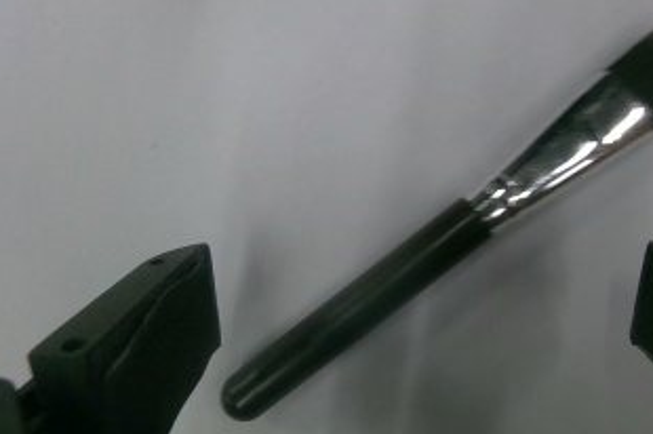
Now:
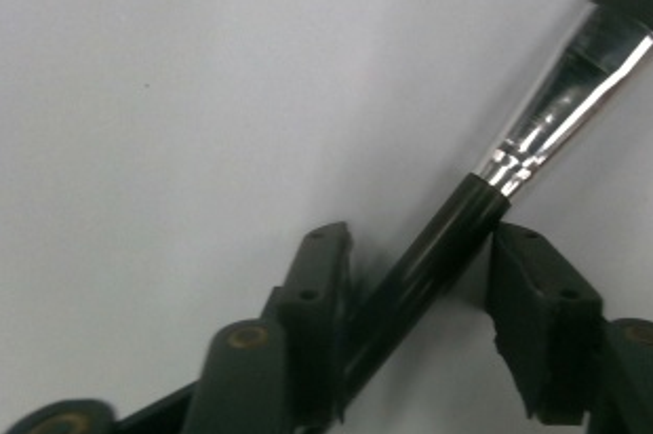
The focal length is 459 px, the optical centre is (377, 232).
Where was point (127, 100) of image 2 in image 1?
[137, 157]
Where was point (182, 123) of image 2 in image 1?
[187, 174]
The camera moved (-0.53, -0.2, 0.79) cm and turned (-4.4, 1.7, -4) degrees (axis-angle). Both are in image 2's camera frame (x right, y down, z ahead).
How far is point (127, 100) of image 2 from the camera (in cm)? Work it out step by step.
Same point in image 1: (137, 157)
Lens distortion: small
Without the rotation = (137, 157) rotated by (4.4, -1.7, 4) degrees = (122, 101)
Shift in x = 122 - 127 = -5 px, too small to triangulate
Estimated depth ≈ 10.3 cm
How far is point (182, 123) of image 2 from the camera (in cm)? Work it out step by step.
Same point in image 1: (187, 174)
Lens distortion: small
Without the rotation = (187, 174) rotated by (4.4, -1.7, 4) degrees = (174, 123)
Shift in x = 174 - 182 = -8 px, too small to triangulate
Estimated depth ≈ 10.4 cm
